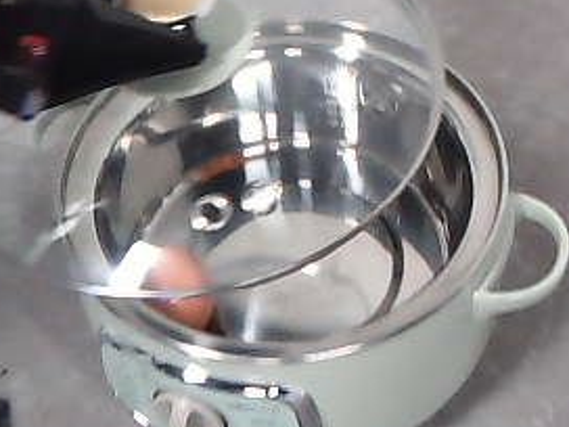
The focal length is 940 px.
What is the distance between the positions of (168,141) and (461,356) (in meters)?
0.219

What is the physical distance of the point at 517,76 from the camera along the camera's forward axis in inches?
28.49

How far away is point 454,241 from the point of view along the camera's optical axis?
1.695 ft

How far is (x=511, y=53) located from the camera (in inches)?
29.15

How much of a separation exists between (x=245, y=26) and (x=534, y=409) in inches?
10.95

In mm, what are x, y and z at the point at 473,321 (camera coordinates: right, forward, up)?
(98, 483, -56)

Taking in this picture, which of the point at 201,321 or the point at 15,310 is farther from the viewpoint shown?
the point at 15,310

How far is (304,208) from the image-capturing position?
24.40 inches

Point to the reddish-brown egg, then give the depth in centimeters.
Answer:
(183, 294), 47.6 centimeters

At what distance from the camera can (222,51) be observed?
0.481 metres

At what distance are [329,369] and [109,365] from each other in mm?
123

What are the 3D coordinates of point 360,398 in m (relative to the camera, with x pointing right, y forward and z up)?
(0.038, 0.464, -0.092)

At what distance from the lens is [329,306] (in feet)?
1.876

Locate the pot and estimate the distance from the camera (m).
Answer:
(406, 350), 0.449 m

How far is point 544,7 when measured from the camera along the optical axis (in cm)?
77.0

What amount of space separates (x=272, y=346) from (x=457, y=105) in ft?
0.588

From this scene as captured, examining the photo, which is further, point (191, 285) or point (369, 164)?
point (369, 164)

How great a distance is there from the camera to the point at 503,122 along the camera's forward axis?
69.5 centimetres

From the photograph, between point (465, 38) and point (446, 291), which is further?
point (465, 38)

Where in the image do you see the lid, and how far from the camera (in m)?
(262, 78), 0.565 m
